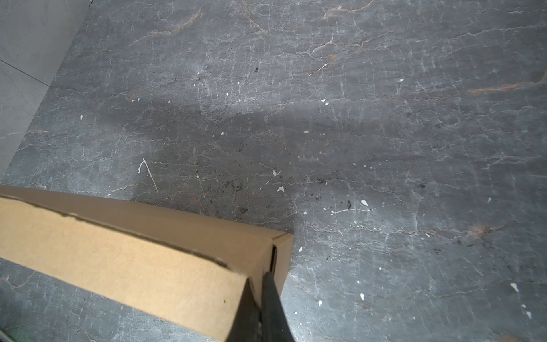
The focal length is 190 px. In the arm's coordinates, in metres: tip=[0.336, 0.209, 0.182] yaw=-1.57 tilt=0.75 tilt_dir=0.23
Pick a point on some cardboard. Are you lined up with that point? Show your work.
Cardboard: pixel (103, 254)
Spot straight below the gripper: (289, 248)
Error right in the image ~ -0.074 m
Error up in the image ~ 0.011 m (as if seen from straight overhead; perspective puts the point's pixel below the landing spot)
Image right, in the arm's axes = (cos(yaw), sin(yaw)) = (cos(-1.57), sin(-1.57)) = (0.001, -1.000)
Image up, in the arm's axes = (-sin(yaw), cos(yaw)) = (1.000, 0.001)
Move = error right * image right + error up * image up = -0.074 * (0.001, -1.000) + 0.011 * (1.000, 0.001) = (0.011, 0.074) m
Goal = tip + move = (0.336, 0.209) + (0.011, 0.074) = (0.347, 0.283) m
Length of the move = sqrt(0.011**2 + 0.074**2) = 0.075 m
Lined up (within 0.02 m)? 0.075 >= 0.02, so no
